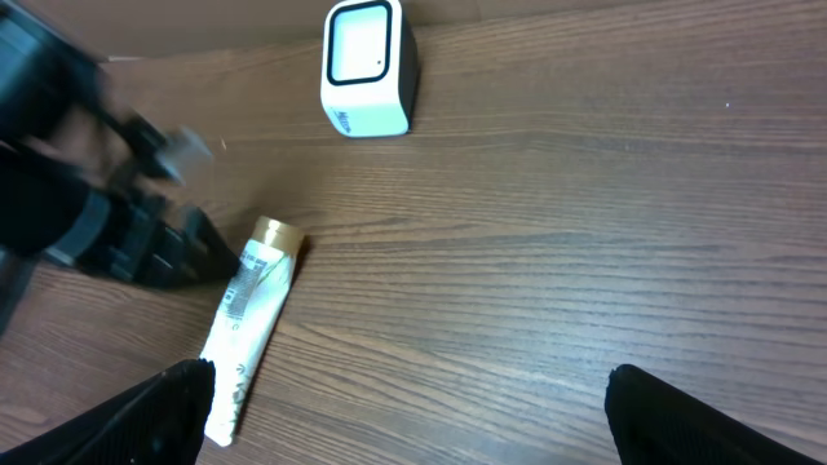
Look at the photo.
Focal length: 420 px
In the photo, does the small white box at pixel (368, 57) sit to the right or to the left of the fingertips?
Left.
With the gripper held still, toward which side of the image should the tube be moved to come in line with it?
Right.
Will the fingertips stop short of the small white box at pixel (368, 57) if the gripper is pushed forward 20 centimetres?
Yes.
Which vertical direction in the frame gets the small white box at pixel (368, 57) over to the tube?
Down.
Will the fingertips go beyond the tube if the gripper is pushed forward 57 centimetres?
Yes.
